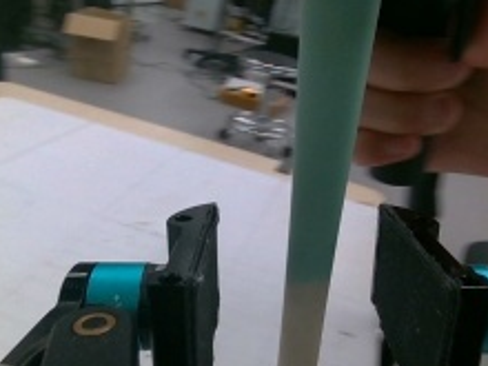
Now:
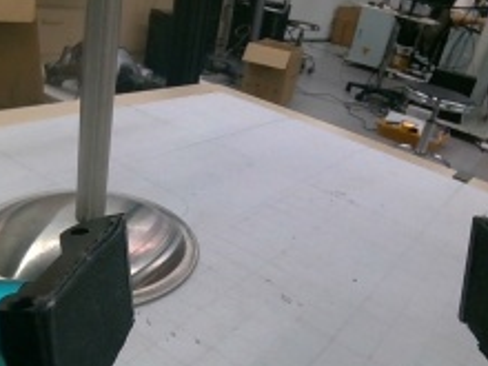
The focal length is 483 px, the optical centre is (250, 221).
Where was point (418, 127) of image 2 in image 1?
[258, 92]
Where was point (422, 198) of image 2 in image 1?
[239, 210]
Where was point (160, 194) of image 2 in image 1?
out of view
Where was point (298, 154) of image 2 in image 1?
[95, 174]
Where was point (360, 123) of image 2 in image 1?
[200, 91]
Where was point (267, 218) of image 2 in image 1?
[42, 283]
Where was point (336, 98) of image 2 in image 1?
[174, 67]
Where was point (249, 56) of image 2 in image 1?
[70, 28]
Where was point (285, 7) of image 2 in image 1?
out of view
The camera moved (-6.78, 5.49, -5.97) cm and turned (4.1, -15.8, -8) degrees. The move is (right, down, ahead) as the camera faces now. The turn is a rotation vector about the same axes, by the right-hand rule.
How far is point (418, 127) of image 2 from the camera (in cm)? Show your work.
Match in image 1: (258, 92)
Lens distortion: small
Corrected for the turn = (258, 92) rotated by (-4.1, 15.8, 8) degrees = (410, 135)
Disparity in x = 410 - 418 = -8 px, too small to triangulate
Depth by eye ≈ 256.3 cm
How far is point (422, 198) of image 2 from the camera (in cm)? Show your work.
Match in image 1: (239, 210)
Lens distortion: small
Corrected for the turn = (239, 210) rotated by (-4.1, 15.8, 8) degrees = (374, 253)
Disparity in y = 253 - 198 = 55 px
Pixels from centre = 253 - 221 = 32 px
Depth = (focal length · move down - pixels from centre · move ahead) / disparity = (483 · 5.49 - 32 · (-5.97)) / 55 = (2651.67 - (-191.04)) / 55 = 2842.71 / 55 = 51.7 cm
